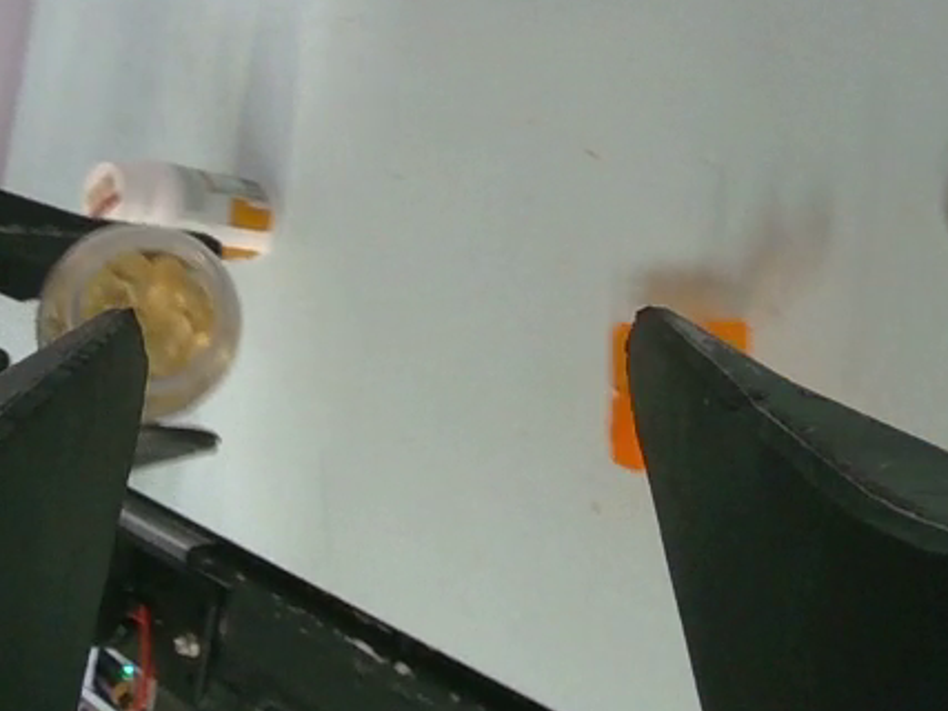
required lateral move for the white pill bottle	left
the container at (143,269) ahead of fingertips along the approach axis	6.7 cm
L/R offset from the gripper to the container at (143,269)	6.4 cm left
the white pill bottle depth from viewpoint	49.6 cm
